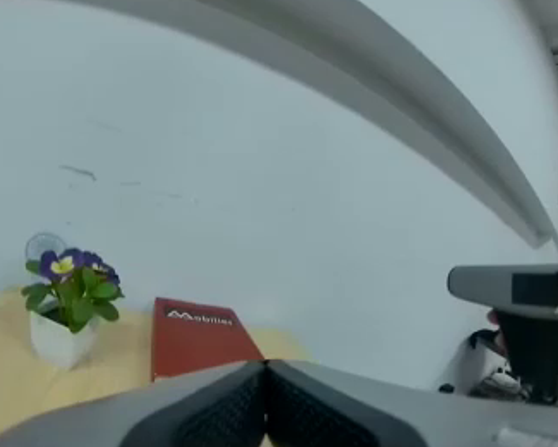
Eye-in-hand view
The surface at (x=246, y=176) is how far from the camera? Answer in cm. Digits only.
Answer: 53.2
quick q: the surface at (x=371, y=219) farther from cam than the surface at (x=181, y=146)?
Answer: yes
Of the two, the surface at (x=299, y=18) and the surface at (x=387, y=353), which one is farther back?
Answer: surface at (x=387, y=353)
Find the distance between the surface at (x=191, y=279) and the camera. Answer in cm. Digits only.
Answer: 50.5
